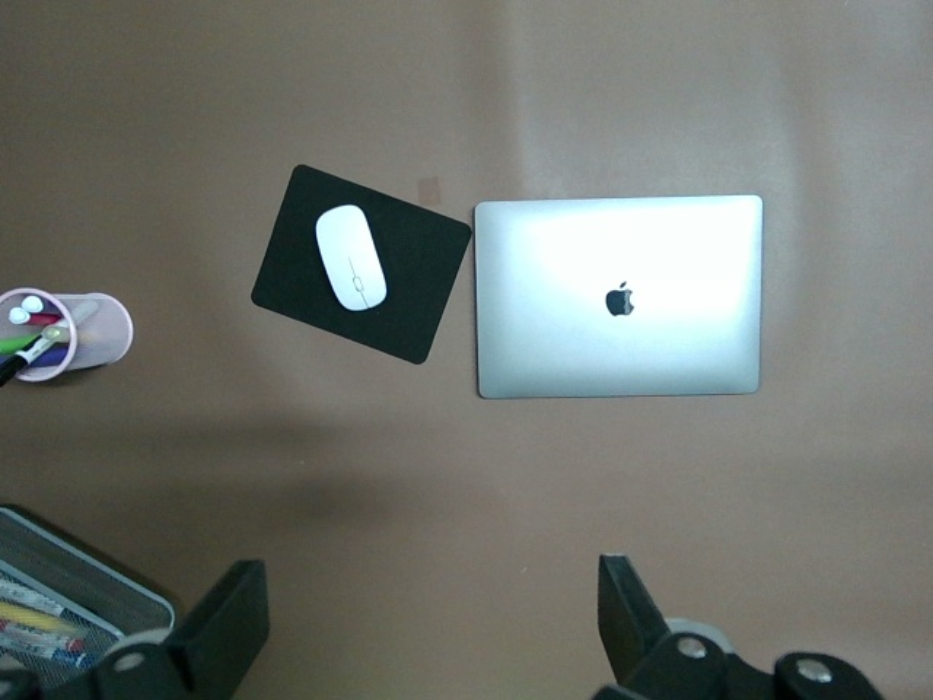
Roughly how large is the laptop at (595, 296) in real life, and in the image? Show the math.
Real size: about 30.1 cm
Opposite edges: (477, 299), (760, 294)
Apparent size = sqrt((760 - 477)^2 + (299 - 294)^2) = 283 px
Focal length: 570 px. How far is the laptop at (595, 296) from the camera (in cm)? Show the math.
Distance = focal length * real size / apparent size = 570 * 30.1 / 283 = 60.6 cm
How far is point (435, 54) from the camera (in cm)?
59.5
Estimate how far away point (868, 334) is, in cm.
60.2
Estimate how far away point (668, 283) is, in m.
0.601
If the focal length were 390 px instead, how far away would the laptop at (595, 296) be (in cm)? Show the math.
Distance = focal length * real size / apparent size = 390 * 30.1 / 283 = 41.5 cm
